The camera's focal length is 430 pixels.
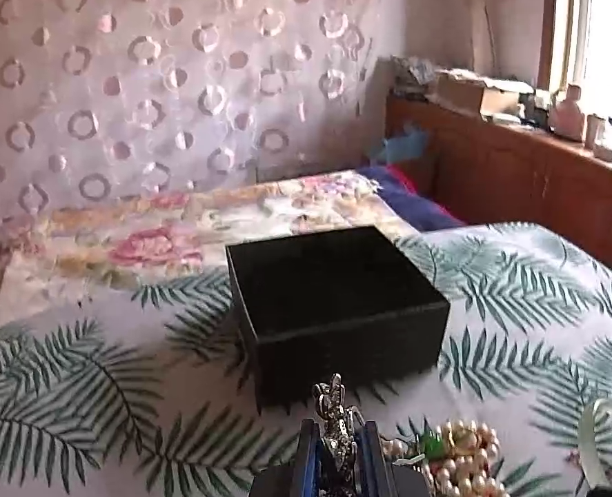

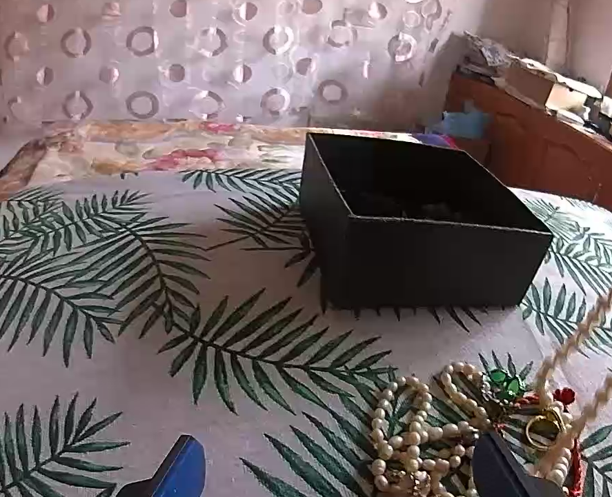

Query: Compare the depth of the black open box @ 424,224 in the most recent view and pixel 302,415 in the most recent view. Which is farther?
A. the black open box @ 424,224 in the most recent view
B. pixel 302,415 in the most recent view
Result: A. the black open box @ 424,224 in the most recent view
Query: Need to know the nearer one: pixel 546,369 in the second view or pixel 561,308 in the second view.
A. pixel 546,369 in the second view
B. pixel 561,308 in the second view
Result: A. pixel 546,369 in the second view
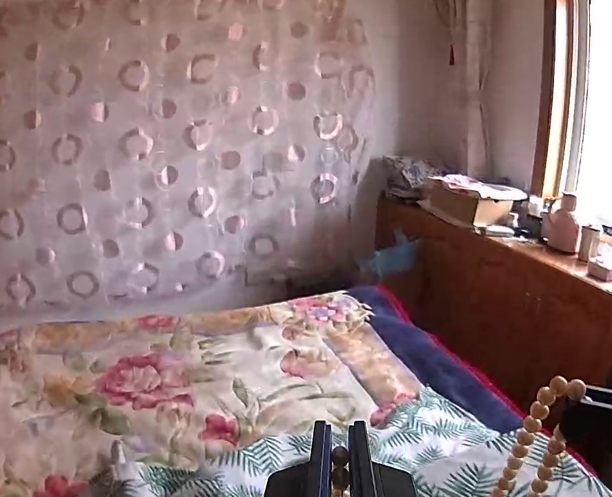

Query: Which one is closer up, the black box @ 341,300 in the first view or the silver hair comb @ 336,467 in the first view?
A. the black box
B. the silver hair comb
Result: B. the silver hair comb
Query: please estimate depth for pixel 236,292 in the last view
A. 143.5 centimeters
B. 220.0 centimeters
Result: B. 220.0 centimeters
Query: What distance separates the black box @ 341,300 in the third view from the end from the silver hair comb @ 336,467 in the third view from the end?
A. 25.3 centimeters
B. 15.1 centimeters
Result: A. 25.3 centimeters
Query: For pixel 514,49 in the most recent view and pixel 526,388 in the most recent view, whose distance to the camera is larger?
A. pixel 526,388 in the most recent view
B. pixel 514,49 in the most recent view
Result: B. pixel 514,49 in the most recent view
